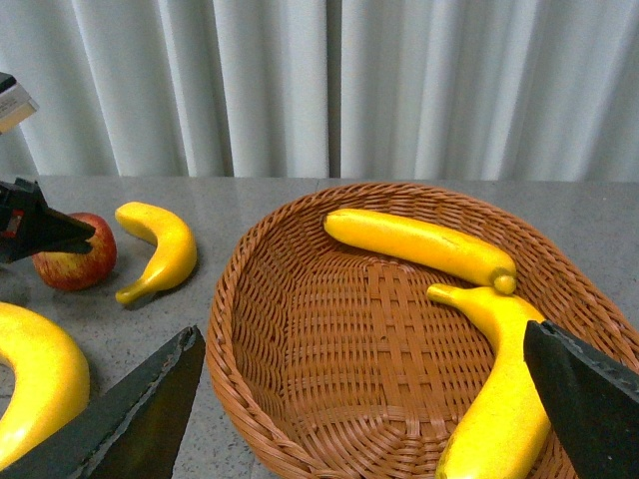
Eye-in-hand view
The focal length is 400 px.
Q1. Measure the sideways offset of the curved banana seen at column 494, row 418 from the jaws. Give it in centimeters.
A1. Something like 8.3 cm to the right.

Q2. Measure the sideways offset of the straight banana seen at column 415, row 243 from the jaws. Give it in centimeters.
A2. Something like 8.0 cm to the right.

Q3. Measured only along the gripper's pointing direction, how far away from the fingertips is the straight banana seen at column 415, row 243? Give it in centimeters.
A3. Approx. 24.4 cm.

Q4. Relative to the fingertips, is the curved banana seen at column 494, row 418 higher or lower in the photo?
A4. The curved banana seen at column 494, row 418 is lower in the photo.

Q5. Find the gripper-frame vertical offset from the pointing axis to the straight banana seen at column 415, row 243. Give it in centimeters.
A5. It's 11.5 cm down in the gripper's frame.

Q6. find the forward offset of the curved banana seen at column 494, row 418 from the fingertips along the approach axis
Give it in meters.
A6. About 0.058 m along the axis.

